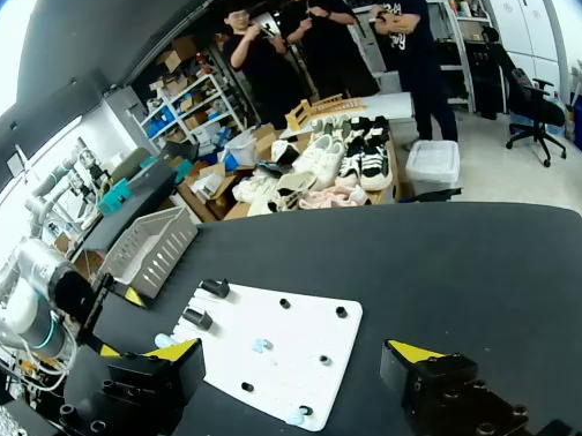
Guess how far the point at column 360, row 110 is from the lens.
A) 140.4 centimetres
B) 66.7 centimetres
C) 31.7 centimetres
A) 140.4 centimetres
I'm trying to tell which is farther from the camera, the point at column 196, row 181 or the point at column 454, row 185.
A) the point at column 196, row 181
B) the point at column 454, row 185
A) the point at column 196, row 181
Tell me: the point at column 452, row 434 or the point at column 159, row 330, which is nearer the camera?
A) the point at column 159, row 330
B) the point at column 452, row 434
B) the point at column 452, row 434
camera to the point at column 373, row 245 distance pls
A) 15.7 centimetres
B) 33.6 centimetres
B) 33.6 centimetres
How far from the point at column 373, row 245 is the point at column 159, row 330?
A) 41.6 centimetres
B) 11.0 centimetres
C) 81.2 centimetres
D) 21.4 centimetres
A) 41.6 centimetres
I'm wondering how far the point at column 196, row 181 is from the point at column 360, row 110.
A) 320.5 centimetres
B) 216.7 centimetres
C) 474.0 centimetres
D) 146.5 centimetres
D) 146.5 centimetres
